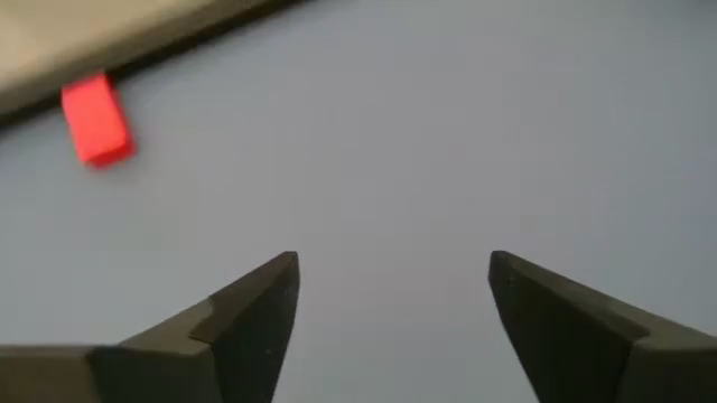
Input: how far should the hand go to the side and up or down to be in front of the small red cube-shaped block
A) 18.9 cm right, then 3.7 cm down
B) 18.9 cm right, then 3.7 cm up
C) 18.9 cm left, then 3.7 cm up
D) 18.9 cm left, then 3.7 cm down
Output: C) 18.9 cm left, then 3.7 cm up
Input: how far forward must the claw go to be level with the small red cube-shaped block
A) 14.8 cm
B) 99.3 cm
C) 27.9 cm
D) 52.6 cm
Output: A) 14.8 cm
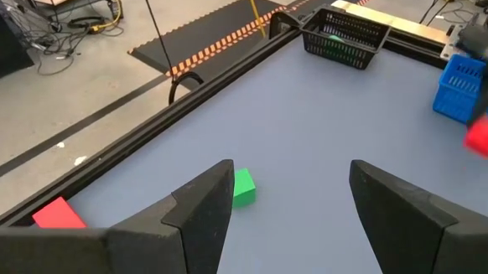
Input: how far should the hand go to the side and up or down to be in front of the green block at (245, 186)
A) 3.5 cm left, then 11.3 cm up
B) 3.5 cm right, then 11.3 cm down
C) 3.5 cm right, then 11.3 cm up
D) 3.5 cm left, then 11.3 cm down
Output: D) 3.5 cm left, then 11.3 cm down
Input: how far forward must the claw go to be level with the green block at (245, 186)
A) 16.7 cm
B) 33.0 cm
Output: A) 16.7 cm
